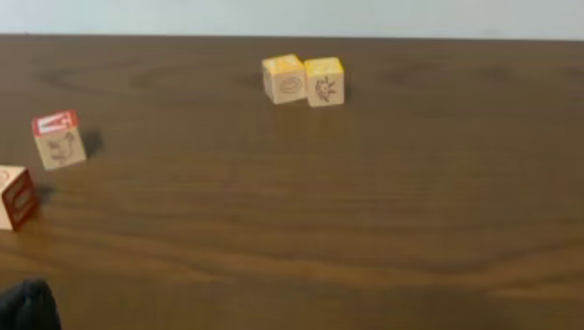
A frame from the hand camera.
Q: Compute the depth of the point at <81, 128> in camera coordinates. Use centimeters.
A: Its depth is about 48.3 centimeters.
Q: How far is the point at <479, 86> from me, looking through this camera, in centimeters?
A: It's 49.2 centimeters away.
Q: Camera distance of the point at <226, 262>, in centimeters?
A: Close to 34.8 centimeters.
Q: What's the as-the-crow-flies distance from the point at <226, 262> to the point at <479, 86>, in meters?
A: ~0.276 meters
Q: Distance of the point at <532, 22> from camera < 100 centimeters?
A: Yes
